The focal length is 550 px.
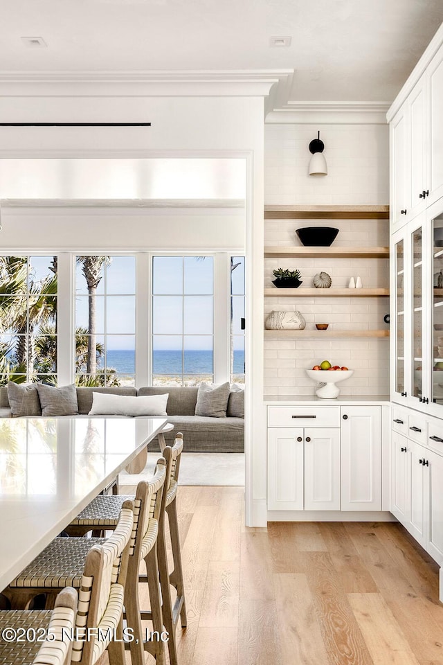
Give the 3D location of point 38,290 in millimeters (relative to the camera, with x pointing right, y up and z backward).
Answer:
(-2472, 565, -7469)

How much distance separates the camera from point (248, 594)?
275 cm

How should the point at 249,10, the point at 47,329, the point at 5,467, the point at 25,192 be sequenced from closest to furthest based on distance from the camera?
the point at 5,467, the point at 249,10, the point at 25,192, the point at 47,329

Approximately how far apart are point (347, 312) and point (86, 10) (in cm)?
269

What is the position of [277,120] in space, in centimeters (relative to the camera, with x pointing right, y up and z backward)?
(44, 165, -429)

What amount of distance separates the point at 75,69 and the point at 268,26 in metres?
1.34

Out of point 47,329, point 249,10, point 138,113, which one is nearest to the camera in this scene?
point 249,10

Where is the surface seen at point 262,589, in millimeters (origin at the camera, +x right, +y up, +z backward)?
(210, -1305, -2814)

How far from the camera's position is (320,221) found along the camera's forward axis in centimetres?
433

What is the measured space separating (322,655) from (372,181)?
331 cm

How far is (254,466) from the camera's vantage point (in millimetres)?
3816

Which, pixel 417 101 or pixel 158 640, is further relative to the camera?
pixel 417 101

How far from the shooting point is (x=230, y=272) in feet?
24.1

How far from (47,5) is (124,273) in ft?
15.0

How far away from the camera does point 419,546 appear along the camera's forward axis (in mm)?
3436

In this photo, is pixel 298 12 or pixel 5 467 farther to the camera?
pixel 298 12

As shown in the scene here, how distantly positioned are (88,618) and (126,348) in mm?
6481

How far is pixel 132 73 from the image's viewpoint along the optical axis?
372cm

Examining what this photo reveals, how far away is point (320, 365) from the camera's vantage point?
4.28 meters

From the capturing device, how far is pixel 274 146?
4309 mm

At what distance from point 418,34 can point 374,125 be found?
3.28ft

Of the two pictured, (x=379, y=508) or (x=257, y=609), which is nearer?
(x=257, y=609)

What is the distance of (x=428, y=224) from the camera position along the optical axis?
312 cm
